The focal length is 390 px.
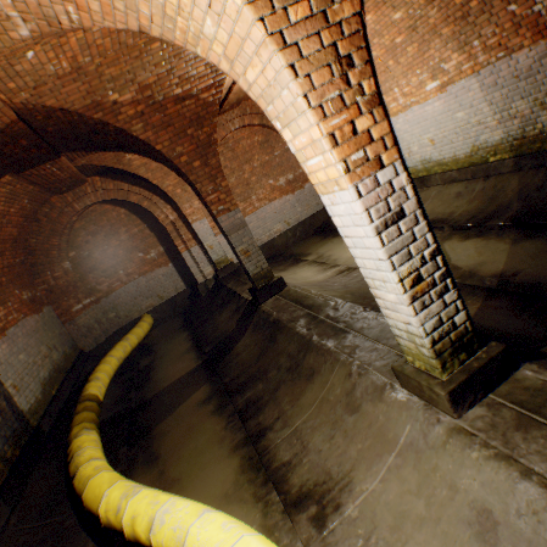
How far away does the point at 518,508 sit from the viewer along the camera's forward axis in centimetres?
223

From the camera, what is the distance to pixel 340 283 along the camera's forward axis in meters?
7.28

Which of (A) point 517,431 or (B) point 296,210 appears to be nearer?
(A) point 517,431

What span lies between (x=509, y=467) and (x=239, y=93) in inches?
395

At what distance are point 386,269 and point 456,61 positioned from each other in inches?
245

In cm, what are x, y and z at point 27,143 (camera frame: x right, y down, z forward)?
(-377, -200, 576)

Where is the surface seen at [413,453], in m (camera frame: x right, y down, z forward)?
(1.02, 1.32, 2.96)

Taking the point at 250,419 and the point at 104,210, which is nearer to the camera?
the point at 250,419

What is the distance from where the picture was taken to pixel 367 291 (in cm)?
632

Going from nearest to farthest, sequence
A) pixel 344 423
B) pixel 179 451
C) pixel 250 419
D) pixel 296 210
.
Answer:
pixel 344 423
pixel 250 419
pixel 179 451
pixel 296 210

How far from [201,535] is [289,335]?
3210 mm

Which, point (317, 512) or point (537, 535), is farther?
point (317, 512)

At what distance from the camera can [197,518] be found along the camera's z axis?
2.86 m

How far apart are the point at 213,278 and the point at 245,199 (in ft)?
9.21

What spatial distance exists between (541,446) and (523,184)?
5.75m

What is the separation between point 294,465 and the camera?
3.74 metres

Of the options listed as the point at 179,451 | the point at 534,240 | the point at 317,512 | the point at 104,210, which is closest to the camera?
the point at 317,512

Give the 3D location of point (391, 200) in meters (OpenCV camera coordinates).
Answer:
(0.79, -0.50, 2.63)

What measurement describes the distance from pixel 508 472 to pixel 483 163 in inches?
272

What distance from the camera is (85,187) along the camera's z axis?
422 inches

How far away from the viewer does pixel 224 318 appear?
8.86 m

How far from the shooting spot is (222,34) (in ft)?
7.85

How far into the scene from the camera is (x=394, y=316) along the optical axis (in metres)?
3.03
